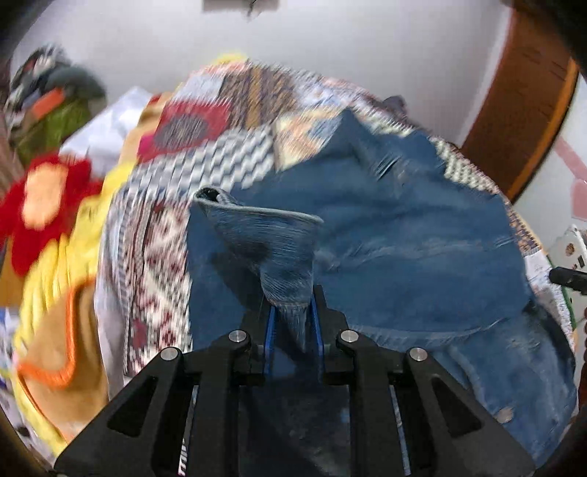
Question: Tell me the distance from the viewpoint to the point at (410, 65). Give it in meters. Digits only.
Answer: 1.100

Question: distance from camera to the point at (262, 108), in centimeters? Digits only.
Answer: 42.8

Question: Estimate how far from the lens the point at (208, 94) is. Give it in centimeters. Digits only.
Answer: 42.4

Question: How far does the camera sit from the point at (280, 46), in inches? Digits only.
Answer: 38.3

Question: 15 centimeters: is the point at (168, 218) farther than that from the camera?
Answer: yes

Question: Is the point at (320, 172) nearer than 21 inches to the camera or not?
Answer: yes

